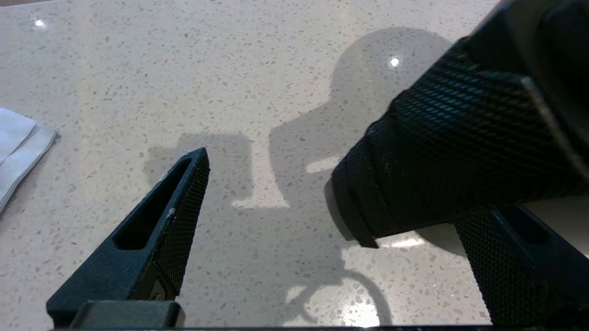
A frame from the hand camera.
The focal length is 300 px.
Q1. Tell me which of pixel (568, 273) and pixel (268, 196) sits nearer to the lens.
A1. pixel (568, 273)

Q2. In this picture, how far from the camera is pixel (19, 122)? Answer in centimeters.
A2. 23.3

Q3. Estimate the camera's range to pixel (138, 162). Answer in centimeters.
A3. 23.0

